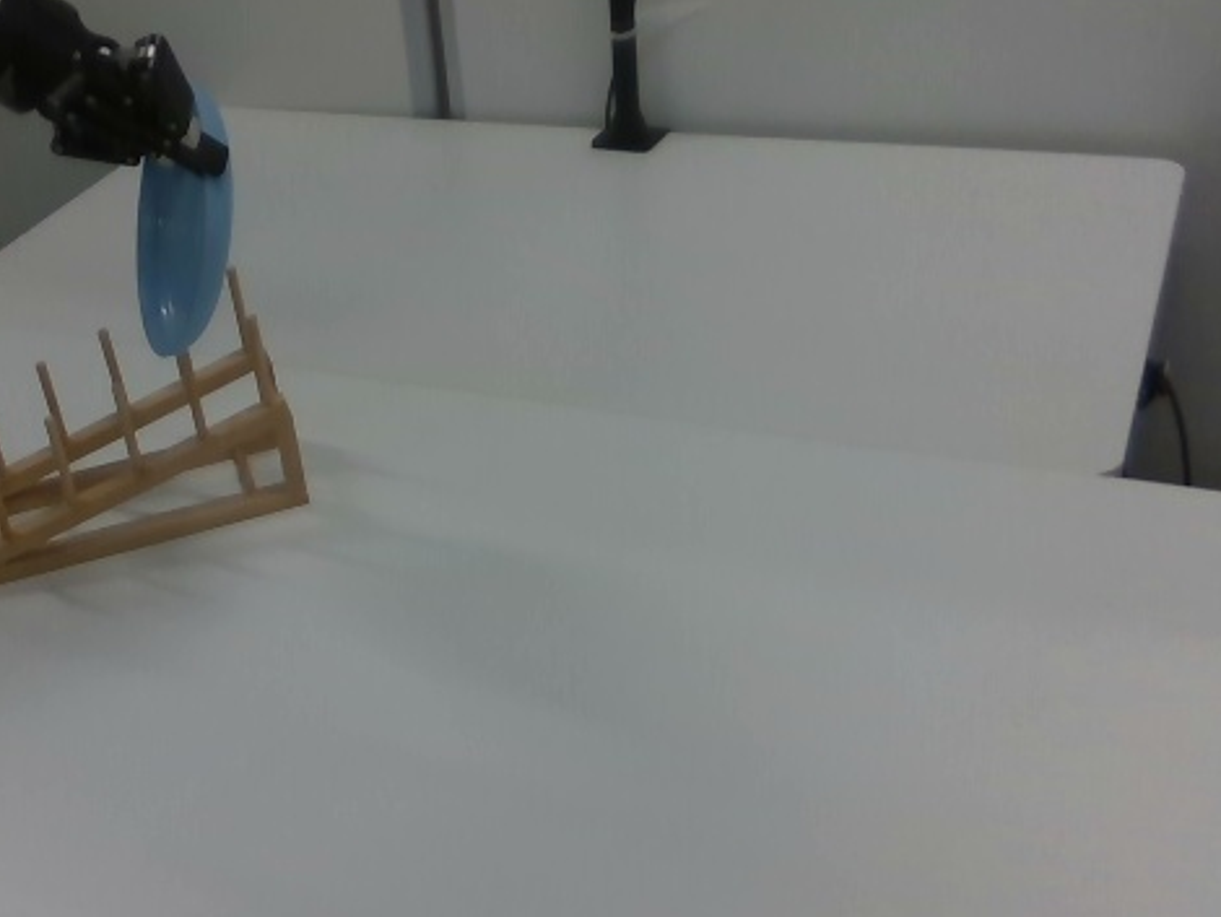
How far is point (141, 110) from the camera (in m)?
1.00
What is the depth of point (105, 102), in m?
0.98
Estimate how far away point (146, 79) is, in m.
0.96
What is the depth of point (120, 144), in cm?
102.0
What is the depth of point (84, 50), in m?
0.96
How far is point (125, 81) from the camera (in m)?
0.98
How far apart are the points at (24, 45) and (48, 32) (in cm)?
1.7
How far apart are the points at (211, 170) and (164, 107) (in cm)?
7.2
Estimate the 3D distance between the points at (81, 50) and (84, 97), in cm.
3.2
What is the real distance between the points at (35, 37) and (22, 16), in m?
0.01
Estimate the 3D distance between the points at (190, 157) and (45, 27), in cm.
13.1
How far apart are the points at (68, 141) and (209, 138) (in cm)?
9.3
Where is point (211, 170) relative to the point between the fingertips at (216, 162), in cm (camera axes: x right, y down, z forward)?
-0.3, 0.5, 0.0
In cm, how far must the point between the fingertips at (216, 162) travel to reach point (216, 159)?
1.4
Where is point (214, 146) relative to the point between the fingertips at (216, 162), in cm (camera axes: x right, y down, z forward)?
0.1, -0.6, -2.0
